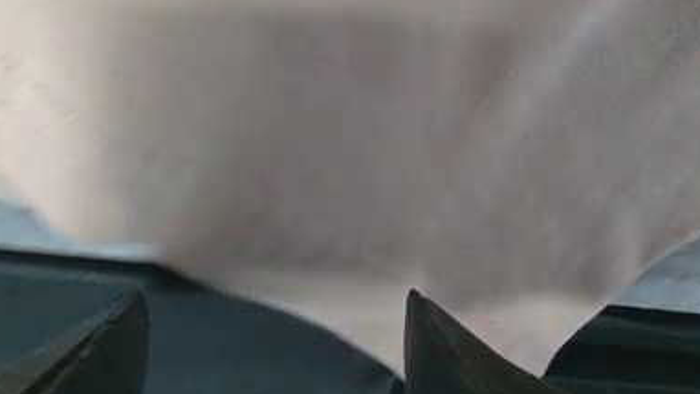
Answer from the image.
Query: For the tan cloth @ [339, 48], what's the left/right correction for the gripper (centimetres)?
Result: Right: 1.2 centimetres
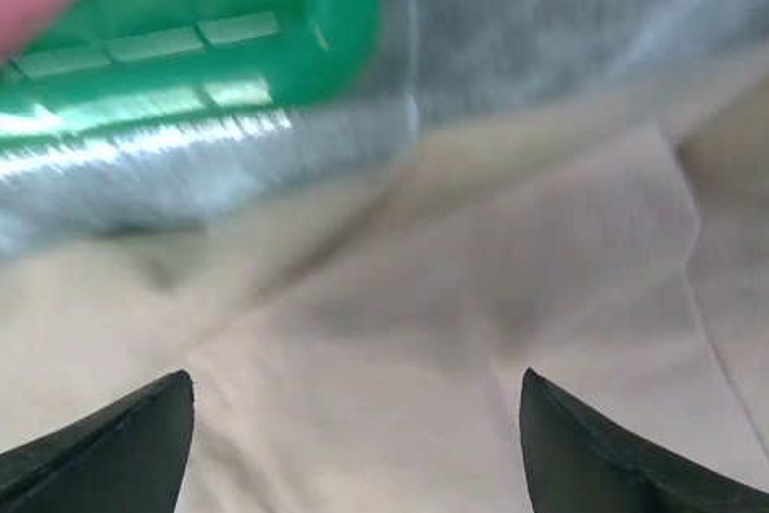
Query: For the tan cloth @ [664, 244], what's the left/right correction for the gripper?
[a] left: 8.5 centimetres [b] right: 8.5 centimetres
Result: b
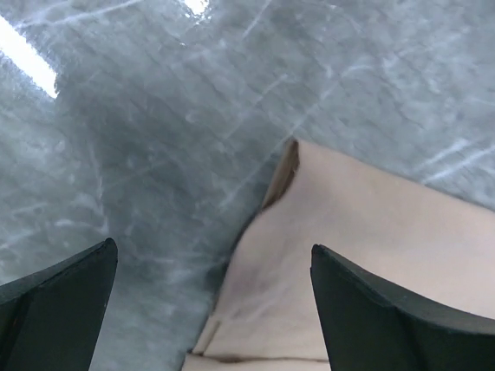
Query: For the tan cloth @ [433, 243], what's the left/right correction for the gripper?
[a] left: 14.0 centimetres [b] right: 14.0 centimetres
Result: b
